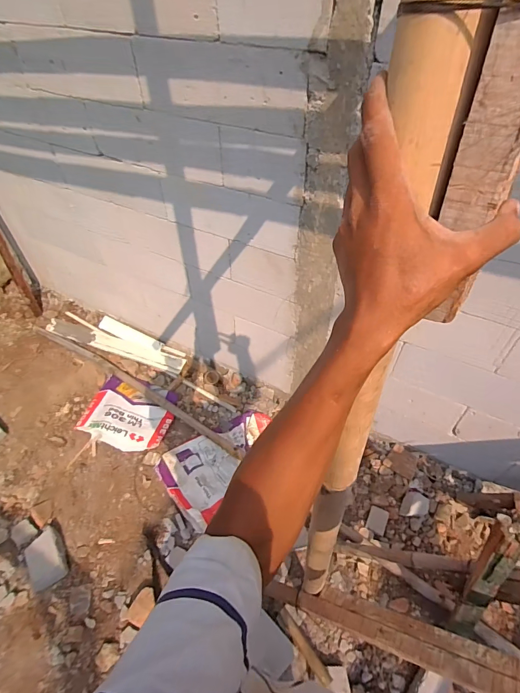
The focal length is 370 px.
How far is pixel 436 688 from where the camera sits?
1142mm

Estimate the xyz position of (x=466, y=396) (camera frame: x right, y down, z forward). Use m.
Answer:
(0.788, 0.193, 1.409)

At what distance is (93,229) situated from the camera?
1.913m

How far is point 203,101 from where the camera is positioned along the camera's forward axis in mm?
1164

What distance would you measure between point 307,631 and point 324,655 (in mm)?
83

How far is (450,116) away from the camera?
227 millimetres

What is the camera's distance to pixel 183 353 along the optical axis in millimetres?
2178

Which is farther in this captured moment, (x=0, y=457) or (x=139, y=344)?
(x=139, y=344)

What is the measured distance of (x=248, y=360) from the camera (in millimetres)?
1917

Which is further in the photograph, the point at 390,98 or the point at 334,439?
the point at 334,439

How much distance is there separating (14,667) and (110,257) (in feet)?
5.734

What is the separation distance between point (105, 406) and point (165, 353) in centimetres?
46.6

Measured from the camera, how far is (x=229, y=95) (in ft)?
3.670

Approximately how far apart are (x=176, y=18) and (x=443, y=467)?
1951 millimetres

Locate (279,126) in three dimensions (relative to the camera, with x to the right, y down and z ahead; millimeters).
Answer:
(57, -653, 1102)

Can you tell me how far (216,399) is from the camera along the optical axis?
196.7cm

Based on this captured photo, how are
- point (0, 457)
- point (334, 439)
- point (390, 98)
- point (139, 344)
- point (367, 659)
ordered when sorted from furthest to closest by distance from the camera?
point (139, 344), point (0, 457), point (367, 659), point (334, 439), point (390, 98)

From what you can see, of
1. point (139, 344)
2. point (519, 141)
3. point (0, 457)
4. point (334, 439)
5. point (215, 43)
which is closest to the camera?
point (519, 141)

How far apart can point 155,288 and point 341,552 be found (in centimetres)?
149.2

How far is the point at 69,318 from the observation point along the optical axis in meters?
2.380

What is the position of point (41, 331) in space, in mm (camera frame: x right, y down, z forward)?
(-1341, -89, 2280)

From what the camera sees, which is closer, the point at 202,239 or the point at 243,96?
the point at 243,96

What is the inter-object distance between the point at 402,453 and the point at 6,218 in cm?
265.3
